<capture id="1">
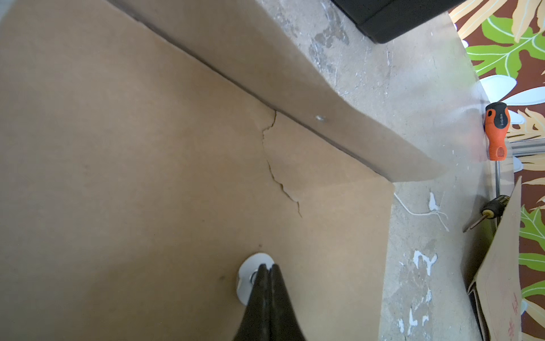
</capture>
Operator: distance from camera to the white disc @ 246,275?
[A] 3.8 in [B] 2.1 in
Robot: A
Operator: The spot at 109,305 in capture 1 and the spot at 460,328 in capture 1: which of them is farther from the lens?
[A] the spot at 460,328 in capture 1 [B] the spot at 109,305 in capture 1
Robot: A
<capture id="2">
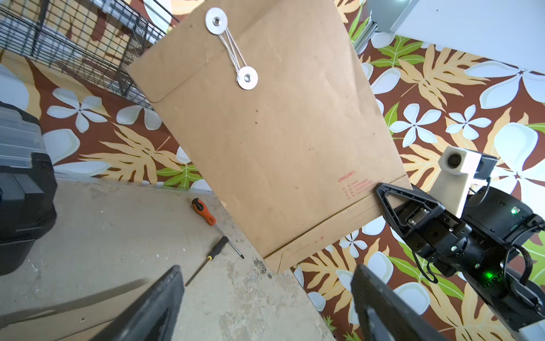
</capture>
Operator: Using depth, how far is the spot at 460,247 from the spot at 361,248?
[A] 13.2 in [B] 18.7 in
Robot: B
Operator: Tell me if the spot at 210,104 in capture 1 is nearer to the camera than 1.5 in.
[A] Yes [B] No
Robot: B
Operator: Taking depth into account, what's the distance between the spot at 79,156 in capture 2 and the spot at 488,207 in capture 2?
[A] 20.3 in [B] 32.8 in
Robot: B
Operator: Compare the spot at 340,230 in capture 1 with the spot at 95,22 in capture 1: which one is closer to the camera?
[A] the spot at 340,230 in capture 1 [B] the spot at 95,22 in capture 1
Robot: B
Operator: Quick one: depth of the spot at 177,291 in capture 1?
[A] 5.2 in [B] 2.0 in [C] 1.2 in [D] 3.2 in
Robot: D
